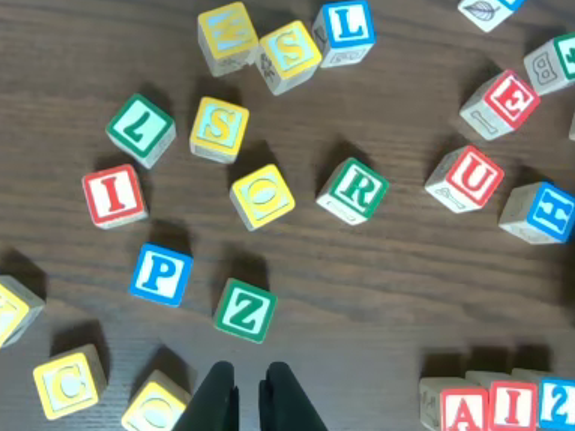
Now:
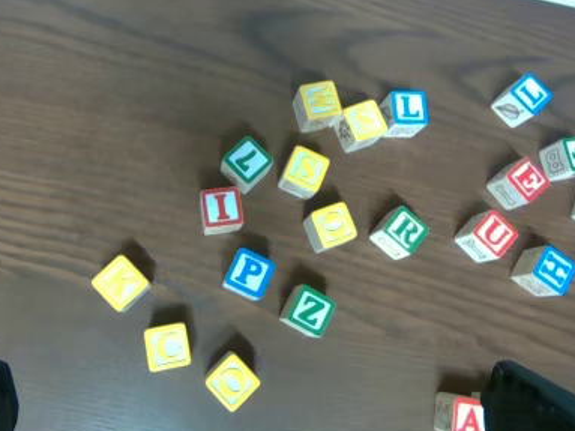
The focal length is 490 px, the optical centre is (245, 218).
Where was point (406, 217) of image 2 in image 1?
[357, 171]
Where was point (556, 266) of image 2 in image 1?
[554, 207]
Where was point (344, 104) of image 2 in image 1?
[261, 32]
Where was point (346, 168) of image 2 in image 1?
[276, 116]
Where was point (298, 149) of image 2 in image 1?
[205, 102]
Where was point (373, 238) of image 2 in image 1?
[320, 201]
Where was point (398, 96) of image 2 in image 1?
[332, 11]
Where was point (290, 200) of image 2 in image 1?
[209, 168]
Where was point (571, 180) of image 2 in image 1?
[566, 91]
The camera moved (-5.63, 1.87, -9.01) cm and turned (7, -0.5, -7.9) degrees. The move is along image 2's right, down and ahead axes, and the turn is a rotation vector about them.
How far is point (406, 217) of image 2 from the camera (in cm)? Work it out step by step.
Same point in image 1: (357, 171)
Lens distortion: small
Corrected for the turn = (357, 171) rotated by (-7, 0.5, 7.9) degrees = (363, 247)
Disparity in x = 363 - 406 = -43 px
Pixels from centre = 363 - 245 = 118 px
Depth = (focal length · move right - pixels from centre · move ahead) / disparity = (490 · (-5.63) - 118 · (-9.01)) / (-43) = (-2758.7 - (-1063.18)) / (-43) = -1695.52 / (-43) = 39.4 cm
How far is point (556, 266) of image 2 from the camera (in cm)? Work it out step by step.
Same point in image 1: (554, 207)
Lens distortion: small
Corrected for the turn = (554, 207) rotated by (-7, 0.5, 7.9) degrees = (558, 311)
Disparity in y = 311 - 266 = 45 px
Pixels from centre = 311 - 218 = 93 px
Depth = (focal length · move down - pixels from centre · move ahead) / disparity = (490 · 1.87 - 93 · (-9.01)) / 45 = (916.3 - (-837.93)) / 45 = 1754.23 / 45 = 39.0 cm
